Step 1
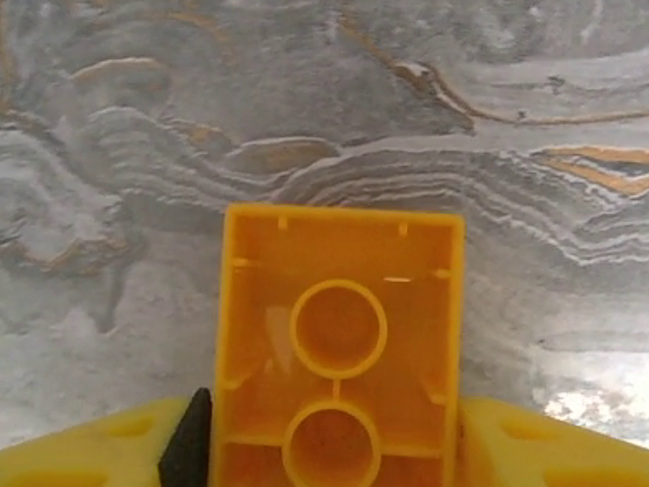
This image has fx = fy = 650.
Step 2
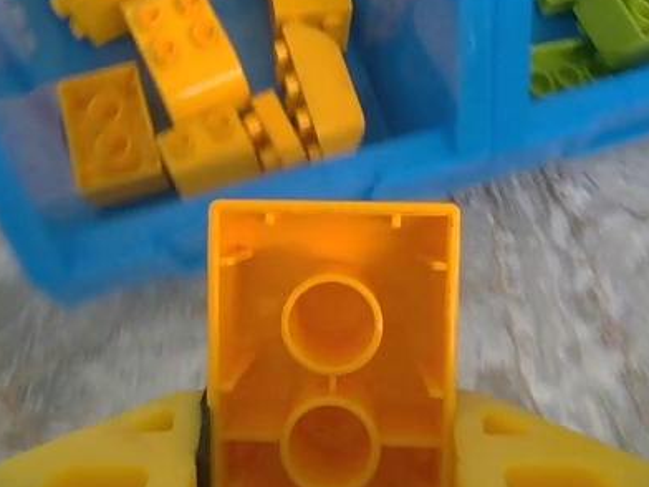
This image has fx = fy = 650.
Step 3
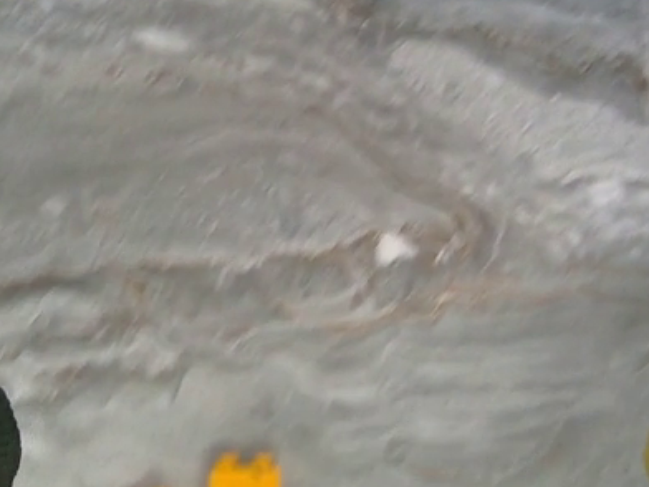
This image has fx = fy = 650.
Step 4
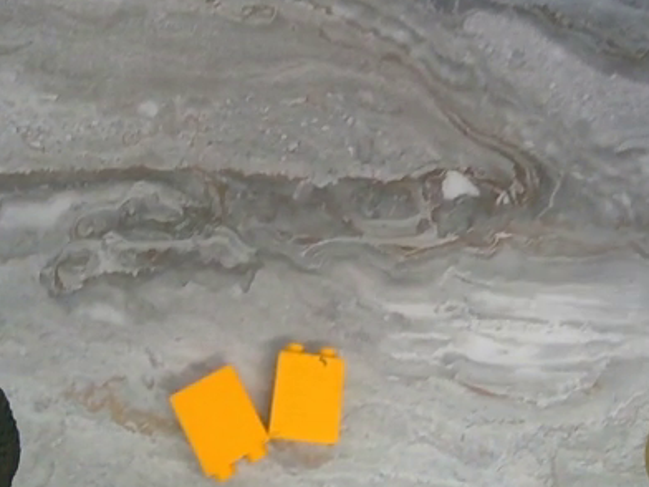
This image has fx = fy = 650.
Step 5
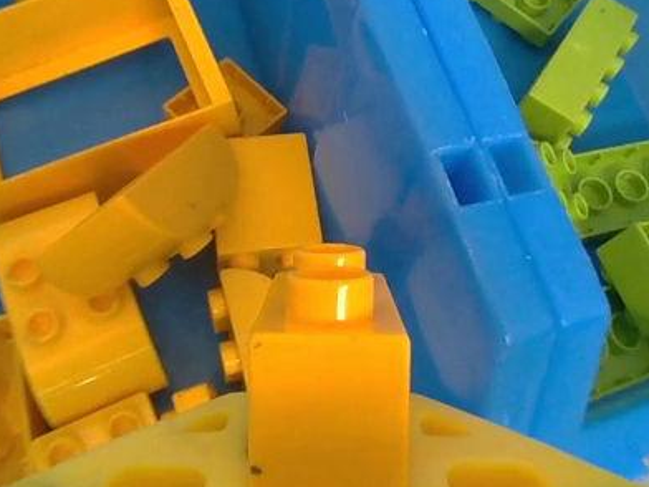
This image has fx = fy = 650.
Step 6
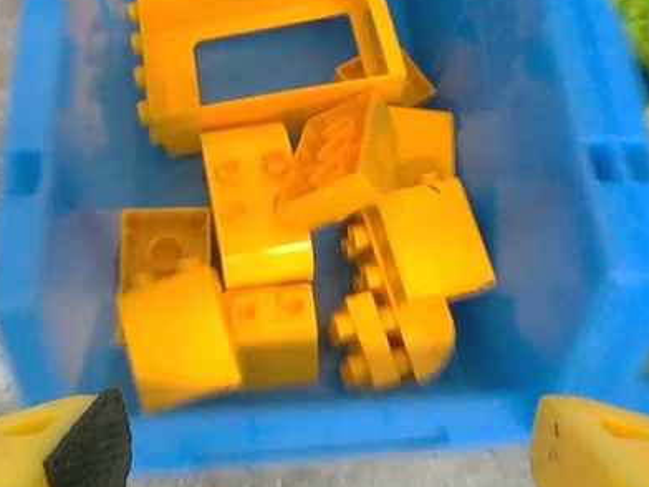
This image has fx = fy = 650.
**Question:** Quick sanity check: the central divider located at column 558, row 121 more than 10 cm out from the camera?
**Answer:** Yes.

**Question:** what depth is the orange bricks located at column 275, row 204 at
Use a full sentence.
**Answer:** The picture puts the orange bricks located at column 275, row 204 at a depth of 22.0 cm.

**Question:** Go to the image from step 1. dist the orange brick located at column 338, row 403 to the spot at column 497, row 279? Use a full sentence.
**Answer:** As the crow flies, the orange brick located at column 338, row 403 to the spot at column 497, row 279 is 3.6 cm.

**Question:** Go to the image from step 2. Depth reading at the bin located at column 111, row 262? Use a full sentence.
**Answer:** The bin located at column 111, row 262 is at a depth of 19.8 cm.

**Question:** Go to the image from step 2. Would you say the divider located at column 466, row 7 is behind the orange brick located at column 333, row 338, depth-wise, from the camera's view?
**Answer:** Yes.

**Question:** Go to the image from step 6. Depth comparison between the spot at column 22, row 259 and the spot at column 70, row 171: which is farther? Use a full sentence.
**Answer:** Of the pair the spot at column 22, row 259 and the spot at column 70, row 171, the one farther out is the spot at column 70, row 171.

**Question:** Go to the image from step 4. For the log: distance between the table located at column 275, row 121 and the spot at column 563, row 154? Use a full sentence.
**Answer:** A straight line from the table located at column 275, row 121 to the spot at column 563, row 154 would be 17.5 cm long.

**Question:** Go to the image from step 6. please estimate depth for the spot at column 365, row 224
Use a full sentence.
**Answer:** The z-distance from the camera to the spot at column 365, row 224 is 23.5 cm.

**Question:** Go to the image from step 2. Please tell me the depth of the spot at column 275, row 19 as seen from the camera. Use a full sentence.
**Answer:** Measured from the camera, the spot at column 275, row 19 is 25.2 cm away.

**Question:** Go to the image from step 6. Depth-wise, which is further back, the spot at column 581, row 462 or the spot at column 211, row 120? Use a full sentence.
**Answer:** From the camera's viewpoint, the farther of the spot at column 581, row 462 and the spot at column 211, row 120 is the spot at column 211, row 120.

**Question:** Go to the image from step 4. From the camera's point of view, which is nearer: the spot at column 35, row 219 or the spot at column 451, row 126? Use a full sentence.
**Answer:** Of the two, the spot at column 35, row 219 and the spot at column 451, row 126, the one nearest the camera is the spot at column 35, row 219.

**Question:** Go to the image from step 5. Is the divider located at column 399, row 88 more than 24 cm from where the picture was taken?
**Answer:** No.

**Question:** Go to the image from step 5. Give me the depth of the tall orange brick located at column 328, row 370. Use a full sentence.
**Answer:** Seen from the camera, the tall orange brick located at column 328, row 370 lies at a depth of 6.4 cm.

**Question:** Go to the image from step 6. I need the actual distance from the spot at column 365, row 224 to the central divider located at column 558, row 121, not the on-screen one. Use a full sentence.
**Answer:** As the crow flies, the spot at column 365, row 224 to the central divider located at column 558, row 121 is 8.1 cm.

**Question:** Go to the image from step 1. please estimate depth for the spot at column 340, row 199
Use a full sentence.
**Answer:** The spot at column 340, row 199 has a depth from the camera of 10.3 cm.

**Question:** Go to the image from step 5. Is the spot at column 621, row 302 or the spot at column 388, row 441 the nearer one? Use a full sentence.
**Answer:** Comparing the spot at column 621, row 302 and the spot at column 388, row 441, the smaller distance from the camera belongs to the spot at column 388, row 441.

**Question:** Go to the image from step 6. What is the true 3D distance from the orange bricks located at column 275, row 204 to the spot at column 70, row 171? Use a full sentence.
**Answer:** The distance of the orange bricks located at column 275, row 204 from the spot at column 70, row 171 is about 7.3 cm.

